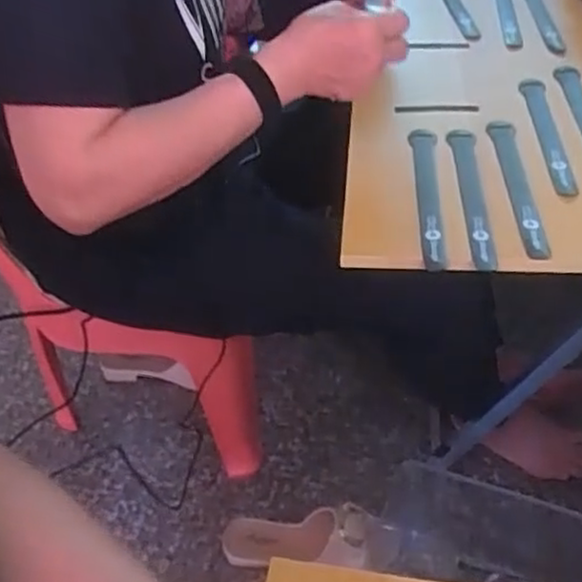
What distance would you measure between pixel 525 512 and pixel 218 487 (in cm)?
46.5

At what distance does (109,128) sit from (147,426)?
2.483 ft

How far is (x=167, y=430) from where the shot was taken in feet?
4.040

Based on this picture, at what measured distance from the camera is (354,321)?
772 millimetres

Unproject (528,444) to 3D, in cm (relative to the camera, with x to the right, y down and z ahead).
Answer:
(35.6, 23.0, 104.8)

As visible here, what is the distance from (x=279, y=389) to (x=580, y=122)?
0.680 meters

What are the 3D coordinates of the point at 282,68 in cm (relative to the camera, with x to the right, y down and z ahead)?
(-0.7, -21.0, 67.6)

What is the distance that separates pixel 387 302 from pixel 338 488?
0.429 meters

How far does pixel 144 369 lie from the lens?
129.4 cm

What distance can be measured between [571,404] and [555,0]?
24.41 inches

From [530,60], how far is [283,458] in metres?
0.674

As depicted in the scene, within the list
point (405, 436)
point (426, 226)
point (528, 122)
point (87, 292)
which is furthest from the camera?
point (405, 436)

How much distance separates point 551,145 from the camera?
2.270 feet

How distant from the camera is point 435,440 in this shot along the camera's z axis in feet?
3.372

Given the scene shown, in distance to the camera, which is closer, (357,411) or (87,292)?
(87,292)

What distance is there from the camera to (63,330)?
0.962 metres

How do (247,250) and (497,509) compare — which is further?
(497,509)

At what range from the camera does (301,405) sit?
3.907ft

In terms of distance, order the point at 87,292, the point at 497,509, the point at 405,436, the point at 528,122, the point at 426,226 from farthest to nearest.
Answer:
the point at 405,436
the point at 497,509
the point at 87,292
the point at 528,122
the point at 426,226

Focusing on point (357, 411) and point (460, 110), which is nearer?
point (460, 110)

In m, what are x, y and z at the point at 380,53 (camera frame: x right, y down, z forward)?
(0.083, -0.220, 0.661)

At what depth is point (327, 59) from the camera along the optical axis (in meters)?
0.664

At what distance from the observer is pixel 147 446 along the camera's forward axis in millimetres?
1235
